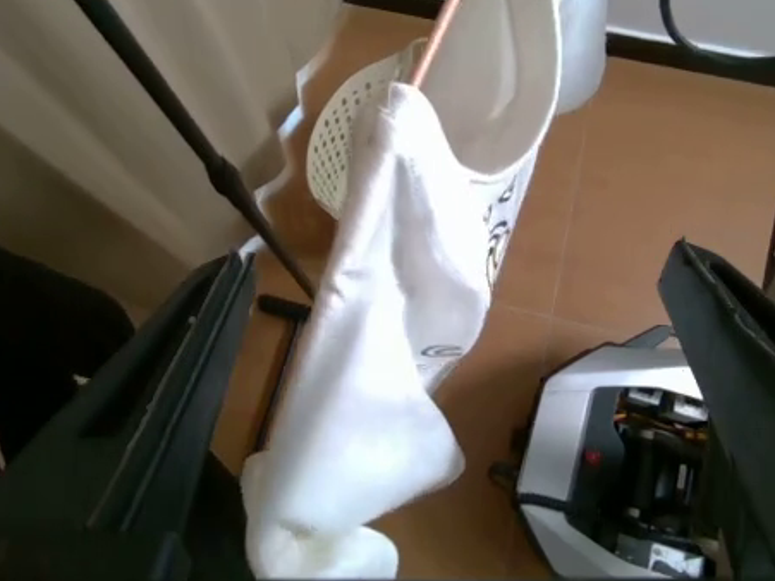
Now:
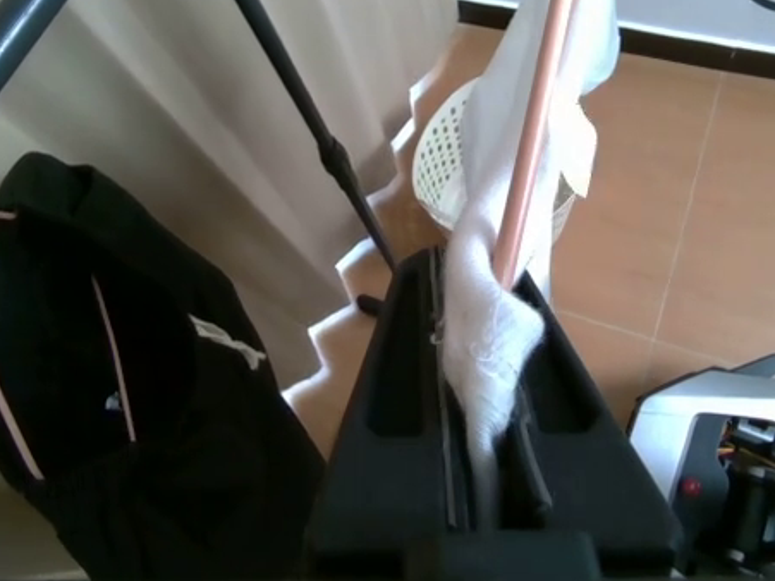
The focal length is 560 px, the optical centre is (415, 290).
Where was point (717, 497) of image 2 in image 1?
[614, 462]
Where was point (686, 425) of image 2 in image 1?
[585, 399]
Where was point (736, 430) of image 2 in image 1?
[627, 397]
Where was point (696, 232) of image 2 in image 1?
[583, 211]
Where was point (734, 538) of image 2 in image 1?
[632, 497]
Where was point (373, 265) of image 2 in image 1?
[269, 263]
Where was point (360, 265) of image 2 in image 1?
[257, 263]
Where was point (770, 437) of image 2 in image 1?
[656, 401]
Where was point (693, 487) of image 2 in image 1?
[594, 456]
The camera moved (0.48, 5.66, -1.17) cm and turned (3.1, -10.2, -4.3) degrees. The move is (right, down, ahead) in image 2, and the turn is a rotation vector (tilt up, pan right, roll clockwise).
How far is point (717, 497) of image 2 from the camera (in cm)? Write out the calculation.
Same point in image 1: (614, 462)
Lens distortion: small
Without the rotation = (614, 462) rotated by (-3.1, 10.2, 4.3) degrees = (724, 532)
Shift in y = 532 - 497 = 35 px
Pixels from centre = 532 - 290 = 242 px
Depth = (focal length · move down - pixels from centre · move ahead) / shift = (560 · 5.66 - 242 · (-1.17)) / 35 = (3169.6 - (-283.14)) / 35 = 3452.74 / 35 = 98.6 cm
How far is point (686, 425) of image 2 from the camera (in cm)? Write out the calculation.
Same point in image 1: (585, 399)
Lens distortion: small
Without the rotation = (585, 399) rotated by (-3.1, 10.2, 4.3) degrees = (694, 458)
Shift in y = 458 - 425 = 33 px
Pixels from centre = 458 - 290 = 168 px
Depth = (focal length · move down - pixels from centre · move ahead) / shift = (560 · 5.66 - 168 · (-1.17)) / 33 = (3169.6 - (-196.56)) / 33 = 3366.16 / 33 = 102.0 cm
